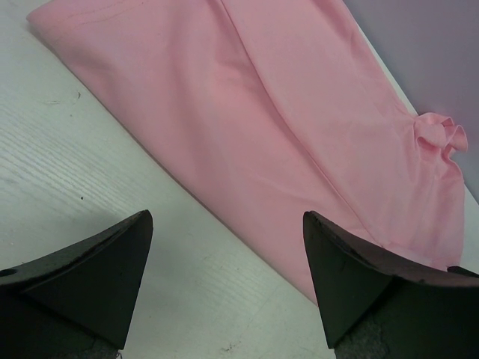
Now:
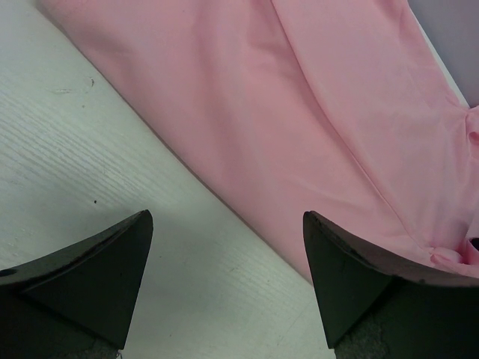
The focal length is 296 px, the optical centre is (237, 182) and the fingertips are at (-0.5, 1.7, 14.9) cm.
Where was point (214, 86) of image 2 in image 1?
[186, 98]
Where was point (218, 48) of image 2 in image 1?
[190, 65]
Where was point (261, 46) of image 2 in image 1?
[227, 63]
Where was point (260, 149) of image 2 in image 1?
[227, 152]
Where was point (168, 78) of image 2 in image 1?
[145, 91]
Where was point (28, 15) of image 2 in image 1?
[22, 38]
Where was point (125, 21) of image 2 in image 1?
[108, 43]
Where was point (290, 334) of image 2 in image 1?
[259, 317]
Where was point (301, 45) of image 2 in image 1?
[262, 63]
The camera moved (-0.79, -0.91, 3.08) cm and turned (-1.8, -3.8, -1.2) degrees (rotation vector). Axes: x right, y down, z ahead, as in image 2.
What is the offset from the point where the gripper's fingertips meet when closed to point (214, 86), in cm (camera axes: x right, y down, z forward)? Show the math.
Match in image 1: (186, 98)
Lens distortion: small
With the camera's turn undone = (186, 98) rotated by (1.8, 3.8, 1.2) degrees = (207, 88)
Shift in x = 207 − 214 = -7 px, too small to triangulate
Depth ≈ 20.8 cm
Right of the camera = (x − centre x) × depth ÷ focal length = (214 − 237) × 20.8 ÷ 296 = -1.6 cm
Down from the camera = (y − centre y) × depth ÷ focal length = (86 − 182) × 20.8 ÷ 296 = -6.7 cm
From the fingertips = (right, down, depth) − fingertips = (-1.6, -6.7, 20.8) − (-0.5, 1.7, 14.9) = (-1.1, -8.4, 5.9) cm
Between the fingers? no
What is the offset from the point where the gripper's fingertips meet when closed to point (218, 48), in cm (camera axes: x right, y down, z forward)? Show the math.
Match in image 1: (190, 65)
Lens distortion: small
With the camera's turn undone = (190, 65) rotated by (1.8, 3.8, 1.2) degrees = (212, 54)
Shift in x = 212 − 218 = -6 px, too small to triangulate
Depth ≈ 21.0 cm
Right of the camera ≈ -1.4 cm
Down from the camera ≈ -9.7 cm
From the fingertips = (right, down, depth) − fingertips = (-1.4, -9.7, 21.0) − (-0.5, 1.7, 14.9) = (-0.9, -11.4, 6.1) cm
Between the fingers? no
